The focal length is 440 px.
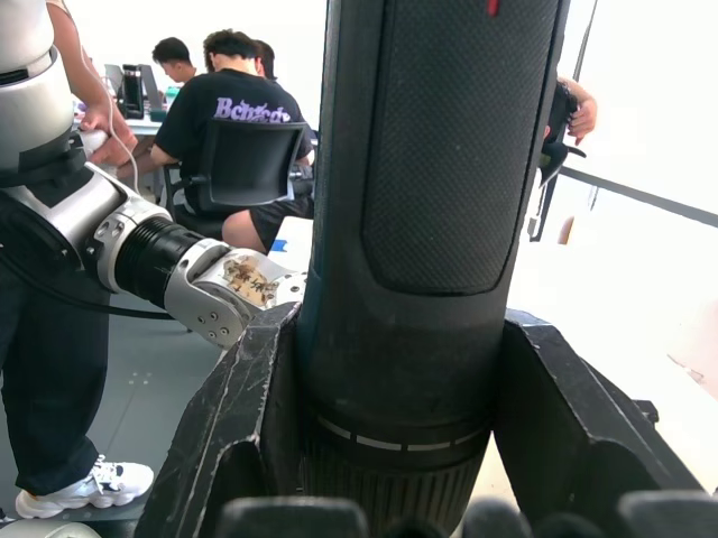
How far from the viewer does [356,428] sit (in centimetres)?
7.6

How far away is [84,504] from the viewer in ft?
3.04

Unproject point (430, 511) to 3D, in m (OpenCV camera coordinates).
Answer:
(0.013, 0.046, 0.082)

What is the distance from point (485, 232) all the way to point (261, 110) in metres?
1.48

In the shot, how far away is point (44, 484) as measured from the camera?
0.88m

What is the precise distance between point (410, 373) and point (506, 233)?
2.7 cm

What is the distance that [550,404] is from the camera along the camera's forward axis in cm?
6.5

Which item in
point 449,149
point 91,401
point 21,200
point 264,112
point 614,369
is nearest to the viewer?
point 449,149

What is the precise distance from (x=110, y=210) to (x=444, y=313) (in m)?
0.29

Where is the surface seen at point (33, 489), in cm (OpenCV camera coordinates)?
(-66.7, 45.0, 88.0)

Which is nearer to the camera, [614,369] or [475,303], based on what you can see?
[475,303]

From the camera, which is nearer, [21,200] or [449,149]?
[449,149]

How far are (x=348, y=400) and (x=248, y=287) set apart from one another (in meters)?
0.19

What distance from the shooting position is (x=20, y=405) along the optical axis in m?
0.81

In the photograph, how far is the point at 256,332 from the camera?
77mm

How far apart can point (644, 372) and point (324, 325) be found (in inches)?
16.06

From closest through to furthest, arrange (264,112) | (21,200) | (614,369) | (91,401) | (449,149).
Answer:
(449,149), (21,200), (614,369), (91,401), (264,112)

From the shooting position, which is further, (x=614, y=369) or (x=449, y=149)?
(x=614, y=369)

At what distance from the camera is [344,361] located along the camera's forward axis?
73 mm

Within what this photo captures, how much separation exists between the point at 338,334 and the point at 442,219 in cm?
2.5

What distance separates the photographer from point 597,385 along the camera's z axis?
0.07 m

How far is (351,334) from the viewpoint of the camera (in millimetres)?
71

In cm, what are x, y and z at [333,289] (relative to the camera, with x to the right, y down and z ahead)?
(-0.5, 0.4, 7.0)
